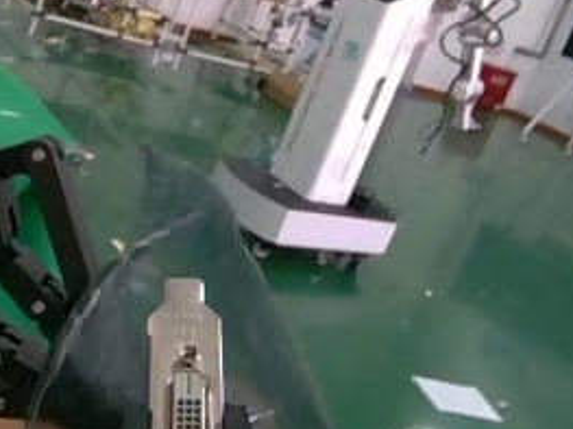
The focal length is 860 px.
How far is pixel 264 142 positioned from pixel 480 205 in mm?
1444

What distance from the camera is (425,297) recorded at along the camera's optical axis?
3752mm

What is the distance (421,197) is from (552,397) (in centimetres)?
216.7

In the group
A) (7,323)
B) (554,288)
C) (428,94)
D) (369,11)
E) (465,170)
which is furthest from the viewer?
(428,94)

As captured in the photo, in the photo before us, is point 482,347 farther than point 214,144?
No

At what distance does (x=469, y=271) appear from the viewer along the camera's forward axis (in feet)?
14.14

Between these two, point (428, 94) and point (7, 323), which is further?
point (428, 94)

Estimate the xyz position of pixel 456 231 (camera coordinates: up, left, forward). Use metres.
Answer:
(-0.081, -0.900, 4.897)

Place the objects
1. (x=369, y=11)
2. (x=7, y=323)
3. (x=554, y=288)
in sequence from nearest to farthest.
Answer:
(x=7, y=323) → (x=369, y=11) → (x=554, y=288)

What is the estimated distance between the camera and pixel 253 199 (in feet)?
10.78

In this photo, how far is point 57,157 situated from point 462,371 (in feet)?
10.01

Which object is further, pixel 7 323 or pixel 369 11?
pixel 369 11

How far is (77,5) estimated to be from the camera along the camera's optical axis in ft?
19.70

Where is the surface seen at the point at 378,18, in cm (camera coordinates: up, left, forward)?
(72.0, -33.0, 316.9)

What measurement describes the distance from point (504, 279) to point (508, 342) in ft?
2.67

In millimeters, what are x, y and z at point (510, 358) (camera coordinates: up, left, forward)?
(-533, -830, 3501)

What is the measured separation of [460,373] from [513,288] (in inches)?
49.34

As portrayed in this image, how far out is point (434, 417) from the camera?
2772 millimetres

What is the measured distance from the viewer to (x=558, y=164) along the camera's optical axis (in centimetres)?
810.7

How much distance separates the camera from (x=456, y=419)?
2.82 m

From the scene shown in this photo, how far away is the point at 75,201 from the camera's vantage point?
0.947ft

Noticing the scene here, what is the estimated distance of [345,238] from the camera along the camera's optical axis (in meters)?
3.45

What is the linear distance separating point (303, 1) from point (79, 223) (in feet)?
21.16
